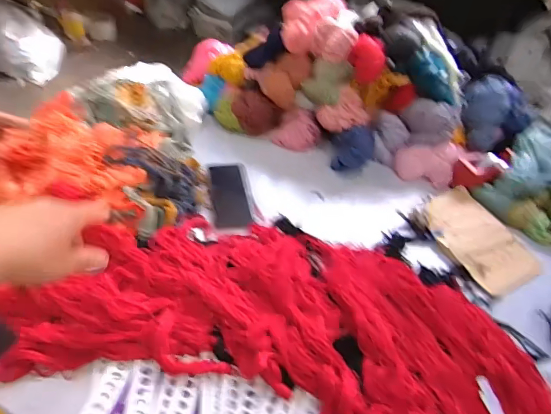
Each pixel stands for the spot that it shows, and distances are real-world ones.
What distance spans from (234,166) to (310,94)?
243 millimetres

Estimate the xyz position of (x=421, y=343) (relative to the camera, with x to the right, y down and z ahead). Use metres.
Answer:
(0.208, 0.194, 0.596)

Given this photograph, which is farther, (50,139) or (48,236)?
(50,139)

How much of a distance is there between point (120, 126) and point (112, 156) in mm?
64

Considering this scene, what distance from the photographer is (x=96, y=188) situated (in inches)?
25.89

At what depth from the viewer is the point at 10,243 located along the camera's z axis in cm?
28.3

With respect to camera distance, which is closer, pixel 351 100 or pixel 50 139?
pixel 50 139

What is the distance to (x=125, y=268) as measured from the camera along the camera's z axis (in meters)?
0.622

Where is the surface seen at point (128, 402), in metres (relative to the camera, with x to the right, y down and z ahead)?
(-0.179, 0.238, 0.509)

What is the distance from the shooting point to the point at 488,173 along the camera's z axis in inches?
33.96

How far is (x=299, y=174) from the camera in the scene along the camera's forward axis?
902 millimetres

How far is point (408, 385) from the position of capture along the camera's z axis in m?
0.544

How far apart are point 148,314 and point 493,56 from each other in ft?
8.618

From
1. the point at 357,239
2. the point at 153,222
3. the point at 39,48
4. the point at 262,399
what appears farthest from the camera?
the point at 39,48

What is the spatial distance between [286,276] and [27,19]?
234.9cm

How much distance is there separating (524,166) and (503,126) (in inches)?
4.39

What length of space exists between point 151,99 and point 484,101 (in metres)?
0.704

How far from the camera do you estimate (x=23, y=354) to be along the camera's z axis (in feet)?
1.728

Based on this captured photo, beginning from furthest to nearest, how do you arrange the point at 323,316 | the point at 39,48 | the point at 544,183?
1. the point at 39,48
2. the point at 544,183
3. the point at 323,316

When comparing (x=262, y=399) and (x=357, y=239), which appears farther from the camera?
(x=357, y=239)

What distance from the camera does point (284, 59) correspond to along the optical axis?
0.912 m

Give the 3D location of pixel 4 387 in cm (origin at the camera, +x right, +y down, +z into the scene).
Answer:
(-33.2, 22.0, 51.0)

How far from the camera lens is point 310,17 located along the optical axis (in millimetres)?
899
